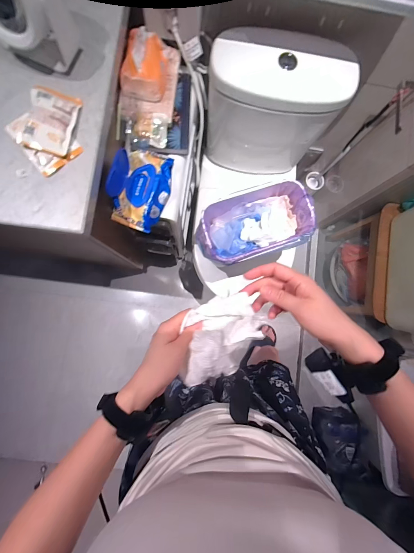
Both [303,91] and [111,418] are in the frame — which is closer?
[111,418]

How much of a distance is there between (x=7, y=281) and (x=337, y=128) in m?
1.686

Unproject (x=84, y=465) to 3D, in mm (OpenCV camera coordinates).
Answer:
(-132, 204, 281)

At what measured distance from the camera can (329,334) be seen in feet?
0.992

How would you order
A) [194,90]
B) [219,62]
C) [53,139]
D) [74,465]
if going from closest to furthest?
1. [74,465]
2. [53,139]
3. [219,62]
4. [194,90]

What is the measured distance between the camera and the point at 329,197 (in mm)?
1404

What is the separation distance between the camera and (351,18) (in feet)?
2.043

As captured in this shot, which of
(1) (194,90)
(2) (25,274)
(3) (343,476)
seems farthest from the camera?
(2) (25,274)

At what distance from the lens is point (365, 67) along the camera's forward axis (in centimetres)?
69.9

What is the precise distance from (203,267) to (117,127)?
0.475 meters

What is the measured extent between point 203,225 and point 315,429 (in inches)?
46.61

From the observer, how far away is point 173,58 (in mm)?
659

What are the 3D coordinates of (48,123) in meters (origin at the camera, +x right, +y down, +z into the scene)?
(-0.289, -0.280, 0.478)

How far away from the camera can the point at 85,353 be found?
130.4 centimetres

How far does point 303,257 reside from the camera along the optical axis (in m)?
1.391

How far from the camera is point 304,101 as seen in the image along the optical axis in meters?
0.639

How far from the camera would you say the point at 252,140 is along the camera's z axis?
1.024 metres

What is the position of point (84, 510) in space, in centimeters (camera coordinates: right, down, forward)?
(-13.1, 24.9, 27.9)

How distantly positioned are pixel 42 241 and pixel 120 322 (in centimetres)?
58.4

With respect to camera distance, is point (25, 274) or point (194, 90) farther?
point (25, 274)

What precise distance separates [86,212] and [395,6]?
69.7cm

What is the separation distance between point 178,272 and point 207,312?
1024 mm

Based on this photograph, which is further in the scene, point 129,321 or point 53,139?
point 129,321
